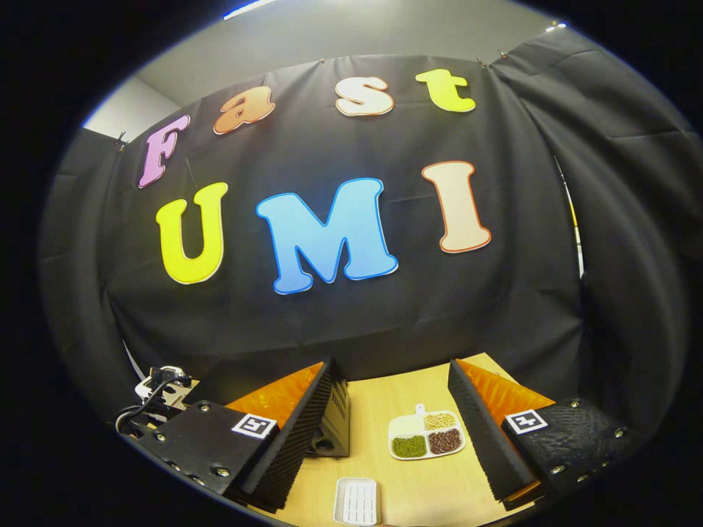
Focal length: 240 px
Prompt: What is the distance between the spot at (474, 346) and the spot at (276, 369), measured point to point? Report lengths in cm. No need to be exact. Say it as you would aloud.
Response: Sixty-two centimetres

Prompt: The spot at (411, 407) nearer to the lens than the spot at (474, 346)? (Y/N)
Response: Y

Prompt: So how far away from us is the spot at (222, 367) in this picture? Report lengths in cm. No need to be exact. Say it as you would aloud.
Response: Sixty-three centimetres

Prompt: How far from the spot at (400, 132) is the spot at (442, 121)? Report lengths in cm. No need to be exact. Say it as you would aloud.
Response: Fifteen centimetres

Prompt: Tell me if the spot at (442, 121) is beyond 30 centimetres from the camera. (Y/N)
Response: Y

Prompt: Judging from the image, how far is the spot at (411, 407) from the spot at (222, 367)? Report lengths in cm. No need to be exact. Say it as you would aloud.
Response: Sixty centimetres

